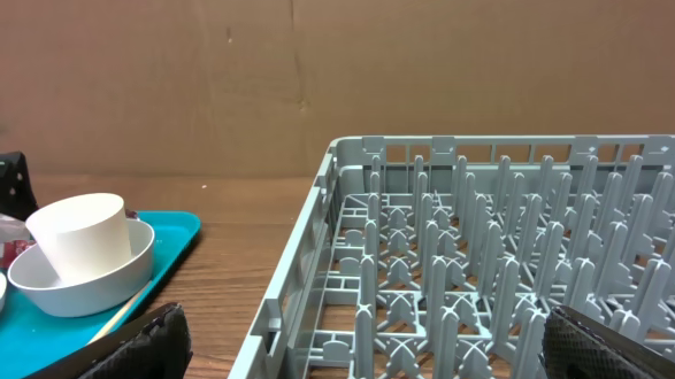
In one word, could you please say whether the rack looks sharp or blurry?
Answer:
Sharp
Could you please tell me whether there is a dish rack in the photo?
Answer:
Yes, there is.
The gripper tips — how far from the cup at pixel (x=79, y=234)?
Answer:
0.344 m
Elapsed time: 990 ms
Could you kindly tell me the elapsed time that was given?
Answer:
The elapsed time given is 990 ms.
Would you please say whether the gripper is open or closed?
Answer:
The gripper is open.
